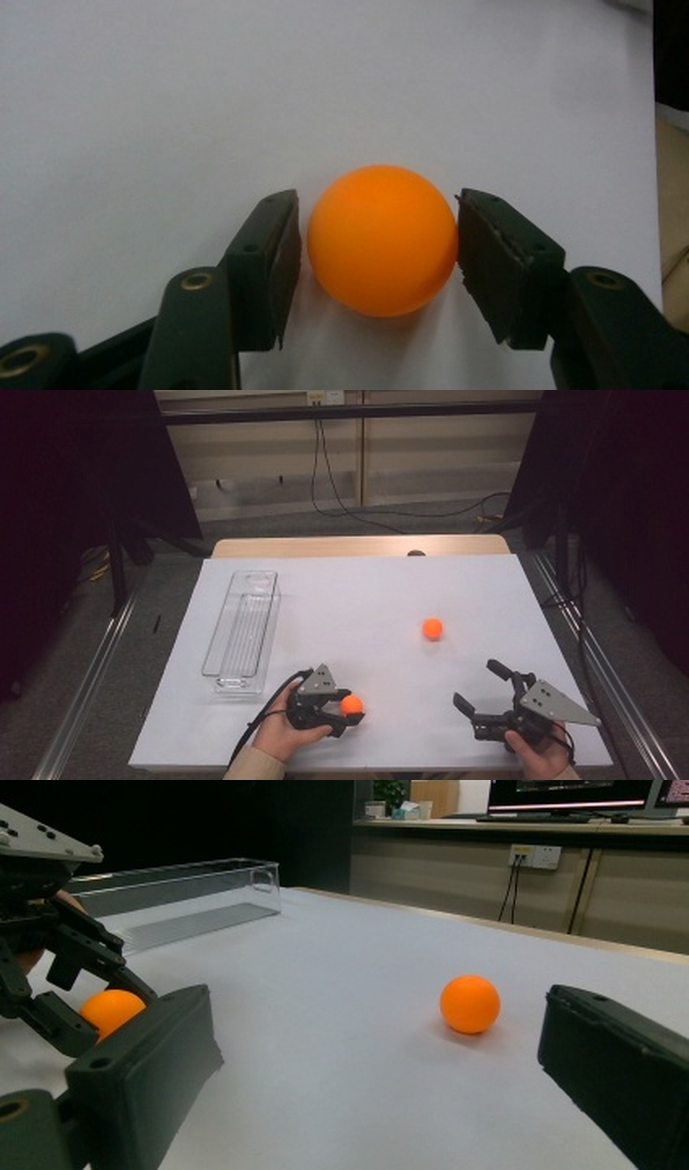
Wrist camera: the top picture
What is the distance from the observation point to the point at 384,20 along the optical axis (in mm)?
197

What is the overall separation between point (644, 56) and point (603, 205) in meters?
0.14

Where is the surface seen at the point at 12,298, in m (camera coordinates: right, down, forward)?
(-0.090, 0.028, 0.095)

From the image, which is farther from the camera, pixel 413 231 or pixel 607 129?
pixel 607 129

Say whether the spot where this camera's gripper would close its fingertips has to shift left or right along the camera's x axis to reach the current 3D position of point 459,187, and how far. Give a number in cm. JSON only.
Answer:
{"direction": "right", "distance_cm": 3.6}

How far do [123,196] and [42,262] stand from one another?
0.03 m

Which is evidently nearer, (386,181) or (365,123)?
(386,181)

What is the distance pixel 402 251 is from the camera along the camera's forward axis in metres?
0.07

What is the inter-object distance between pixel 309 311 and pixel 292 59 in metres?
0.12

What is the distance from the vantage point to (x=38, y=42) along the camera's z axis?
148mm

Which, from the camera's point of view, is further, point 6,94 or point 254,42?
point 254,42

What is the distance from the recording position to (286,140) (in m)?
0.14

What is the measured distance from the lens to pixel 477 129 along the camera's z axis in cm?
15.9

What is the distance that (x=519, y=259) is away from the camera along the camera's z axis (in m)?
0.07

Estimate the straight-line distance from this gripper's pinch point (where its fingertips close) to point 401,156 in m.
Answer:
0.04

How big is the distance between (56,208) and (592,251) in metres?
0.19

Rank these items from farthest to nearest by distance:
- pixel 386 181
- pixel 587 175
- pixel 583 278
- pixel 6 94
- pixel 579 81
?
1. pixel 579 81
2. pixel 587 175
3. pixel 6 94
4. pixel 386 181
5. pixel 583 278

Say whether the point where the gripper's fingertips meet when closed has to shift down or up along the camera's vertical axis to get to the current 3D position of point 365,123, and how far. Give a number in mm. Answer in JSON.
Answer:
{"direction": "up", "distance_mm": 38}

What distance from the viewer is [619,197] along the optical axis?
149 mm

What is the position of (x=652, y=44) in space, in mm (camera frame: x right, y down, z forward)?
(200, -98, 228)

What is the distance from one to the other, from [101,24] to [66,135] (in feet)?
0.22

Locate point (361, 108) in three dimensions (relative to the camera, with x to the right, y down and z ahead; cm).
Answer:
(0.7, -3.8, 15.5)

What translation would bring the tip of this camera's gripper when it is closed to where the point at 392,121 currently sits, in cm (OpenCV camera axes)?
(1.1, -4.0, 4.0)

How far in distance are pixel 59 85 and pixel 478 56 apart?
0.20 meters

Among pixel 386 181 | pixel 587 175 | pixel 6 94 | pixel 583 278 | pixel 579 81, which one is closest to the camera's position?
pixel 583 278

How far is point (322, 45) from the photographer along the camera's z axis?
175 mm

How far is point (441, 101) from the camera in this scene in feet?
0.54
